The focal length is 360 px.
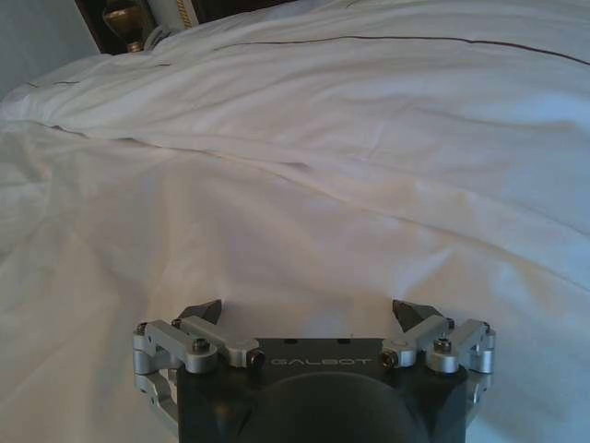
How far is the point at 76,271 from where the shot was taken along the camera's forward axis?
0.291 meters

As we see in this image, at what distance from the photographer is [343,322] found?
0.203 m

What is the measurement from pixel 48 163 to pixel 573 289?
2.237 feet

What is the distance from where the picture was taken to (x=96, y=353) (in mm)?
226

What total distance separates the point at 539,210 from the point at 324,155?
14.8 cm

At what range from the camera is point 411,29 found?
381mm

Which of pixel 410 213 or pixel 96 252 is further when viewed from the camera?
pixel 96 252

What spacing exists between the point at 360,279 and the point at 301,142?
0.436 feet

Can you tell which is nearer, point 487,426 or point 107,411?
point 487,426

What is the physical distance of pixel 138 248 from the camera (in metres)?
0.300

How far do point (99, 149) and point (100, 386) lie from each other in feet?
1.534

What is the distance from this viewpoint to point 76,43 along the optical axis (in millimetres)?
2970

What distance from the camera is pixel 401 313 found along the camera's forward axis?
0.182 meters

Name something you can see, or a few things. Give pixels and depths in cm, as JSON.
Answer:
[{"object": "duvet", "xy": [304, 166], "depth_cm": 31.0}]

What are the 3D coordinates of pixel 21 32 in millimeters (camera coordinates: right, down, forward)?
(-2043, -1460, 2727)

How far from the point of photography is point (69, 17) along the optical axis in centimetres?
289.9

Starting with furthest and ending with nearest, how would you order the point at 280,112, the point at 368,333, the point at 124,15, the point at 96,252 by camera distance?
the point at 124,15 > the point at 280,112 > the point at 96,252 > the point at 368,333

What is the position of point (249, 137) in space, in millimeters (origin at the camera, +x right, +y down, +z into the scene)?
(-39, -83, 344)
